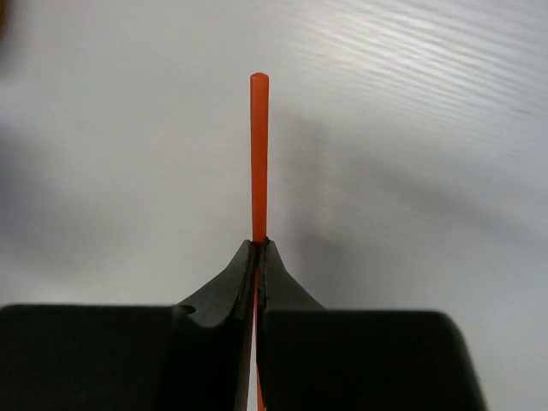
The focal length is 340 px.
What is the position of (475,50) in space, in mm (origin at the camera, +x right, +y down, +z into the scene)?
(93, -74, 153)

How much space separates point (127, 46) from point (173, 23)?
0.035m

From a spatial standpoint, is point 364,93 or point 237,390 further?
point 364,93

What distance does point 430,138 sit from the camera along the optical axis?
16.8cm

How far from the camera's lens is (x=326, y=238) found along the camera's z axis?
198 millimetres

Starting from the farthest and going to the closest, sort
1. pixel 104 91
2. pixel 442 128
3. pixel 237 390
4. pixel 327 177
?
pixel 104 91 > pixel 327 177 > pixel 442 128 > pixel 237 390

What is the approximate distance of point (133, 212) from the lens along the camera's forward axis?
0.234m

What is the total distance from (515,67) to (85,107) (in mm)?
246

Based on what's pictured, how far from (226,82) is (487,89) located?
13.3cm

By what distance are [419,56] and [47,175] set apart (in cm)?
25.9

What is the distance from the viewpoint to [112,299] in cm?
26.2

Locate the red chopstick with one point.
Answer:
(259, 154)

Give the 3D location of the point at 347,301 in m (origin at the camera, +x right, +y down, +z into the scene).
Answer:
(0.045, 0.056, 0.205)

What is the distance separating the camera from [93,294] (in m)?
0.267

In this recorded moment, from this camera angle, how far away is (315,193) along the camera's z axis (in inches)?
7.59

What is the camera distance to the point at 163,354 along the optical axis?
32mm

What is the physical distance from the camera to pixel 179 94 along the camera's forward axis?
20.0 centimetres

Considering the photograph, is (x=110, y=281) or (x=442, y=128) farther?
(x=110, y=281)
